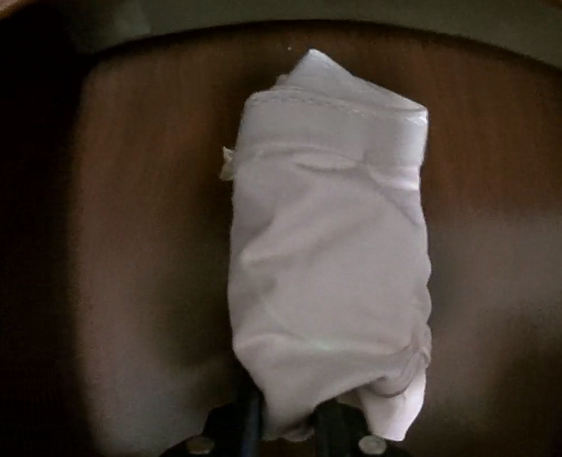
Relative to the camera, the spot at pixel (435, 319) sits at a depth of 12.0cm.
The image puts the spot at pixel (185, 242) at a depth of 12.5cm.
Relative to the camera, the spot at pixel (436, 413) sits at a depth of 11.2cm.
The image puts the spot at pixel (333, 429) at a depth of 8.3cm.
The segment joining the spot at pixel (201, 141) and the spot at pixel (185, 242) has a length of 4.1cm.
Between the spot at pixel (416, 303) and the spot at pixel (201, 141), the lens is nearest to the spot at pixel (416, 303).
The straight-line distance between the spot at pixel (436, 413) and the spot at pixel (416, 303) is 5.1cm.
